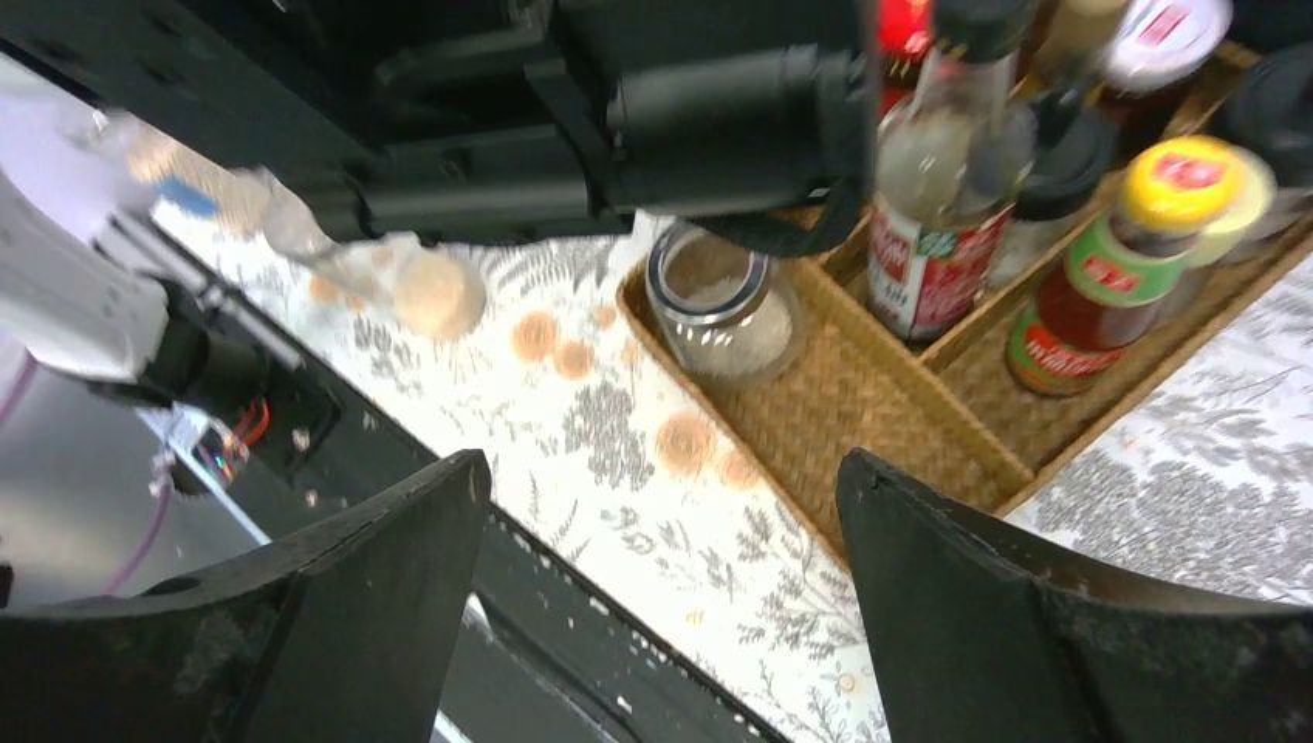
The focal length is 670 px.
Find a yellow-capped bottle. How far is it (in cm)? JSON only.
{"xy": [1092, 310], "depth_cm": 29.2}
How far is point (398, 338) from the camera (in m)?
0.541
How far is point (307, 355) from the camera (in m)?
0.563
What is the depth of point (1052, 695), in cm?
6.6
